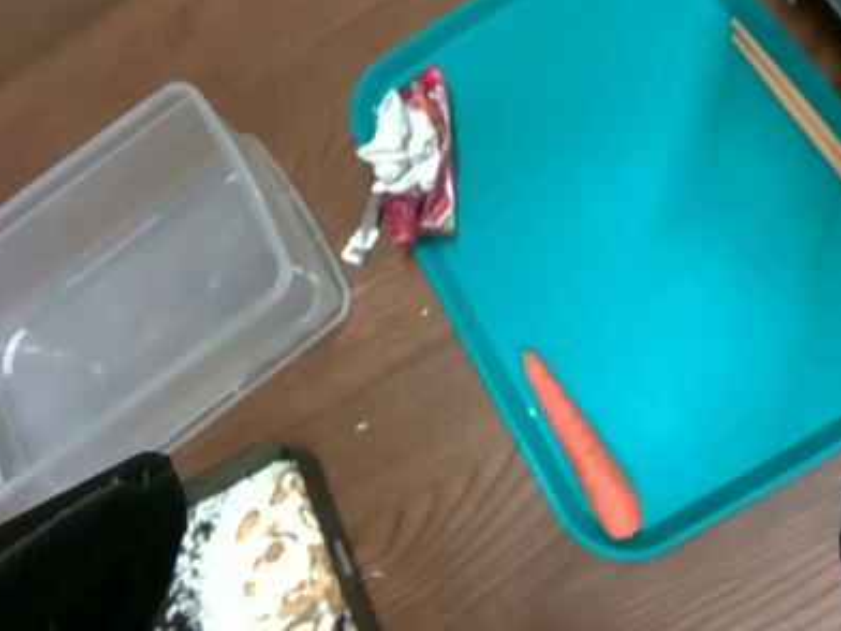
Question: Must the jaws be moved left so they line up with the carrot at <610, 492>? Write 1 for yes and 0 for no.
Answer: 0

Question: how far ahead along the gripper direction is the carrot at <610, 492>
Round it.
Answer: 24 cm

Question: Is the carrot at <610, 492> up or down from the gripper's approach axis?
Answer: down

